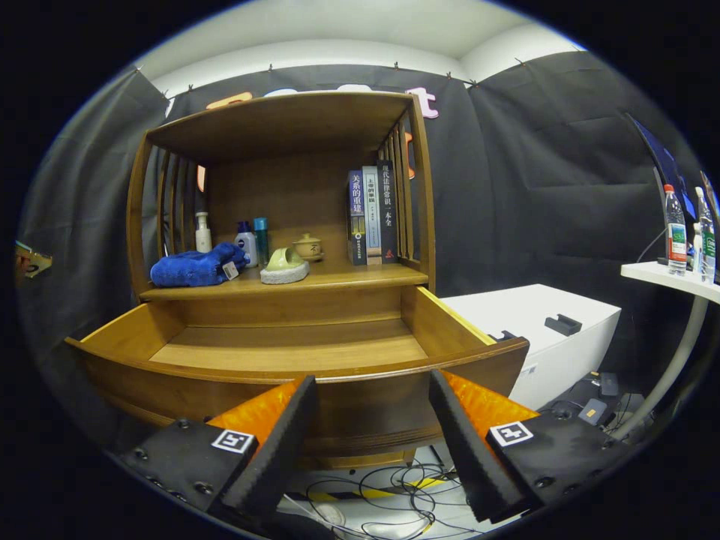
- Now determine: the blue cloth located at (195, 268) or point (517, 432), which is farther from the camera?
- the blue cloth located at (195, 268)
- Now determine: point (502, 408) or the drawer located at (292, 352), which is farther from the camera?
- the drawer located at (292, 352)
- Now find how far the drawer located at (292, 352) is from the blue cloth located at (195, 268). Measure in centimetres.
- 25.9 centimetres
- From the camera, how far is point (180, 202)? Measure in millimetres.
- 494 millimetres
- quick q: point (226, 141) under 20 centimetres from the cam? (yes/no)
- no
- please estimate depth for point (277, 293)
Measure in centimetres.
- 37.9 centimetres
